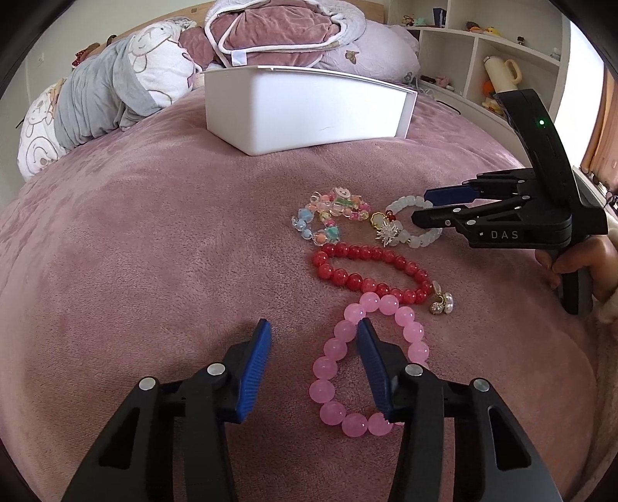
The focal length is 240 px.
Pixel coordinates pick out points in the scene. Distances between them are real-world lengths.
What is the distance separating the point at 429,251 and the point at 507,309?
8.1 centimetres

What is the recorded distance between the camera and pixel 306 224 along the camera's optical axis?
16.9cm

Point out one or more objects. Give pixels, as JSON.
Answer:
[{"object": "pink bead bracelet", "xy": [325, 368]}]

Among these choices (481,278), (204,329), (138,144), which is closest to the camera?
(204,329)

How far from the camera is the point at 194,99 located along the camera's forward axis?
1.204 ft

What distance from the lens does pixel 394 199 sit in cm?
21.0

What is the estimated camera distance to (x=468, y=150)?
0.344m

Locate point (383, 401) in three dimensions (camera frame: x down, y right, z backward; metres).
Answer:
(0.045, 0.024, -0.067)

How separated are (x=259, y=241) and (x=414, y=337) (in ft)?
0.368

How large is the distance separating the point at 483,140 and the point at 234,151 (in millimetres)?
564

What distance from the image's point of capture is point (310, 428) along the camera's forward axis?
88 millimetres

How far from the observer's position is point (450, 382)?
0.069 meters

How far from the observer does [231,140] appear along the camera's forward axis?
0.783 ft

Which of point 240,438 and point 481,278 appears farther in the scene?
point 481,278

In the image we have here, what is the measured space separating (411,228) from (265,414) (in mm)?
173

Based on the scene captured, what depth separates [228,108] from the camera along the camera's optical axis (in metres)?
0.214

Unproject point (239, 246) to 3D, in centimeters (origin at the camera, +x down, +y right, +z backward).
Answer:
(-1.3, -4.6, -14.6)

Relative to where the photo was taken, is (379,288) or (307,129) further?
(307,129)
